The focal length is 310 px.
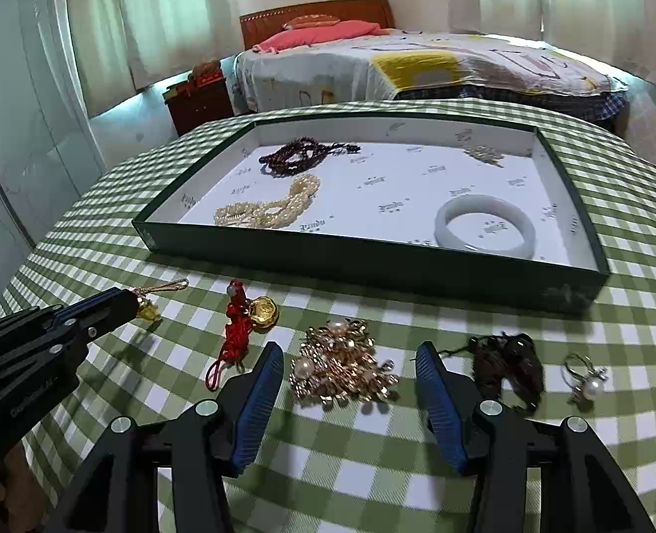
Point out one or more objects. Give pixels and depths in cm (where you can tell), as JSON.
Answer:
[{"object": "pearl ring", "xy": [586, 379]}, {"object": "white bangle", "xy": [483, 223]}, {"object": "pearl strand", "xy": [272, 209]}, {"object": "gold nugget", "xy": [263, 313], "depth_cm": 16.5}, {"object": "checked tabletop", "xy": [647, 300]}, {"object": "gold pearl brooch", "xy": [339, 365], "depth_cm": 13.2}]

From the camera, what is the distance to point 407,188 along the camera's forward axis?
0.237 m

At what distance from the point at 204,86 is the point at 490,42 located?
1.800 m

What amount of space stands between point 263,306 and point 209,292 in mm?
50

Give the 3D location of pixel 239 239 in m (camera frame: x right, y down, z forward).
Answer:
(-0.053, -0.016, 0.179)

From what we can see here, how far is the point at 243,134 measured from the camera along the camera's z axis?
1.115ft

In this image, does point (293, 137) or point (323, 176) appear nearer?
point (323, 176)

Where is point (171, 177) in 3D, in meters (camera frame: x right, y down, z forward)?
(-0.218, -0.123, 0.371)

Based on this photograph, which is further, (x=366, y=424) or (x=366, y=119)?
(x=366, y=119)

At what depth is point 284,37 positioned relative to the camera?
170.6 cm

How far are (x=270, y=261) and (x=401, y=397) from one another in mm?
110

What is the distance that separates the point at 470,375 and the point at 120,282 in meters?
0.271

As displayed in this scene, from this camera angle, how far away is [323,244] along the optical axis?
157 mm

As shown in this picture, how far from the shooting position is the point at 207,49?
1.792 m

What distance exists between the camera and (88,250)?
0.286 m

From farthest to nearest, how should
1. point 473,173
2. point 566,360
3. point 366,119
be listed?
1. point 366,119
2. point 473,173
3. point 566,360

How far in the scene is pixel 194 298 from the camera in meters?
0.192

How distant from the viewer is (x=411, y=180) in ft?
0.804
